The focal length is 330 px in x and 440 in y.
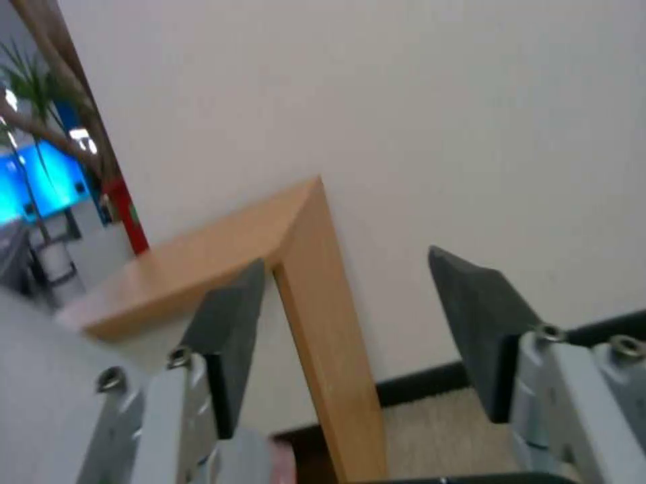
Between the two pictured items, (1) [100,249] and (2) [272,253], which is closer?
(2) [272,253]

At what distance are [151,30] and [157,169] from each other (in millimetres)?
208

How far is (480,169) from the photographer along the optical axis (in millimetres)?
650

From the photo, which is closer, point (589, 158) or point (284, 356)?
point (284, 356)

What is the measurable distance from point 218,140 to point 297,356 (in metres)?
0.442

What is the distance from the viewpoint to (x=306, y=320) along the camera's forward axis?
381 mm

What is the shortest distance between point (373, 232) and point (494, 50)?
13.45 inches

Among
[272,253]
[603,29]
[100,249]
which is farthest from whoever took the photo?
[100,249]

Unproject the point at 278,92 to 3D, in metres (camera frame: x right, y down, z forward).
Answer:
(-0.085, -0.224, 0.649)

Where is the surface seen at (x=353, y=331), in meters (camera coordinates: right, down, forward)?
(0.064, 0.134, 0.658)

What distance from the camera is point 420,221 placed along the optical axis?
0.686 meters

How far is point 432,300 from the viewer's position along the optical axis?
72.4cm

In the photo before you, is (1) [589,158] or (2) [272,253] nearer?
(2) [272,253]

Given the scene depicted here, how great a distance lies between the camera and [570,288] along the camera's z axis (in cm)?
69.3

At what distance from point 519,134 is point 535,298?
0.271m

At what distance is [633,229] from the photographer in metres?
0.651

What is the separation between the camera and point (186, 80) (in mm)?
662

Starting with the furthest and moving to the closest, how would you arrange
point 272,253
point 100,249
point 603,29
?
1. point 100,249
2. point 603,29
3. point 272,253

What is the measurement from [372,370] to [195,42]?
25.90 inches

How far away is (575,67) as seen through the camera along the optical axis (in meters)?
0.591

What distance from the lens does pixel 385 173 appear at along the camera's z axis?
2.192 feet

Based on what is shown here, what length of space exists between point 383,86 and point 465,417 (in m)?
0.549

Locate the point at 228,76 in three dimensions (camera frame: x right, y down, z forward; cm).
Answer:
(-18.6, -24.8, 65.2)
